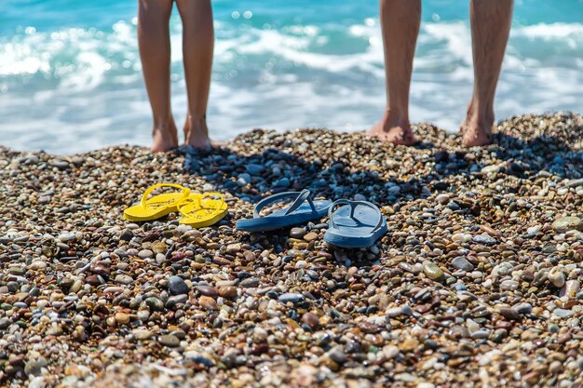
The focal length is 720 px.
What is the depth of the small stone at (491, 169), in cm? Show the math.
Edges: (480, 171), (503, 165)
Real size ~ 12.8 cm
Apparent size = sqrt((503 - 480)**2 + (171 - 165)**2) = 24 px
Distance = focal length * real size / apparent size = 720 * 12.8 / 24 = 384.0 cm
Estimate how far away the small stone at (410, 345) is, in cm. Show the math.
Edges: (399, 345), (418, 345)
Real size ~ 6.2 cm
Apparent size = 418 - 399 = 19 px
Distance = focal length * real size / apparent size = 720 * 6.2 / 19 = 234.9 cm
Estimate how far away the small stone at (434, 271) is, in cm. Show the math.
Edges: (422, 264), (443, 278)
Real size ~ 10.0 cm
Apparent size = sqrt((443 - 422)**2 + (278 - 264)**2) = 25 px
Distance = focal length * real size / apparent size = 720 * 10.0 / 25 = 288.0 cm
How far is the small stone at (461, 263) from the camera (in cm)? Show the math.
Edges: (452, 260), (473, 267)
Real size ~ 9.5 cm
Apparent size = sqrt((473 - 452)**2 + (267 - 260)**2) = 22 px
Distance = focal length * real size / apparent size = 720 * 9.5 / 22 = 310.9 cm
